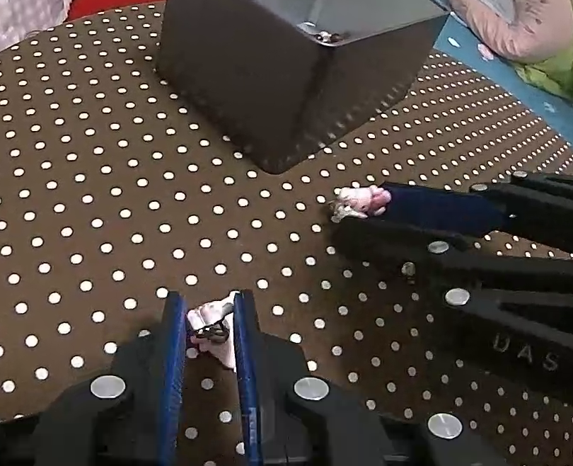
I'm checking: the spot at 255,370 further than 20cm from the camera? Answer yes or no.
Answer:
no
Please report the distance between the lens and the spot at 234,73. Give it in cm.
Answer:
Looks like 17.7cm.
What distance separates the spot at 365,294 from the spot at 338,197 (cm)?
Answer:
I'd say 4.2cm.
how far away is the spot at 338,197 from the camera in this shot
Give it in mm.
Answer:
Its depth is about 187mm.
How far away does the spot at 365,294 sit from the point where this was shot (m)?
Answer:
Close to 0.175m.
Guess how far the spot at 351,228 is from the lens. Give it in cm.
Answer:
Estimated at 17.3cm.
